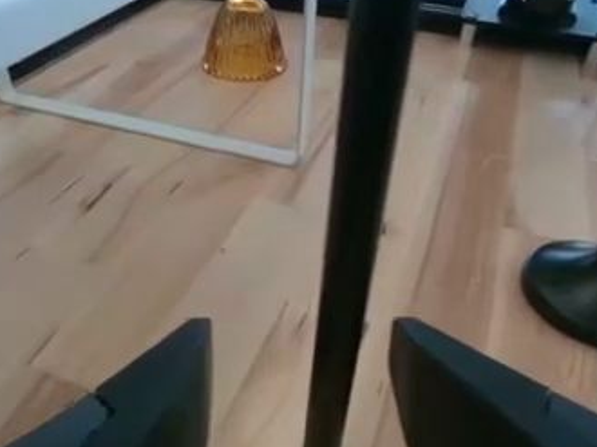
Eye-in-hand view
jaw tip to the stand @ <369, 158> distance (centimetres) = 6
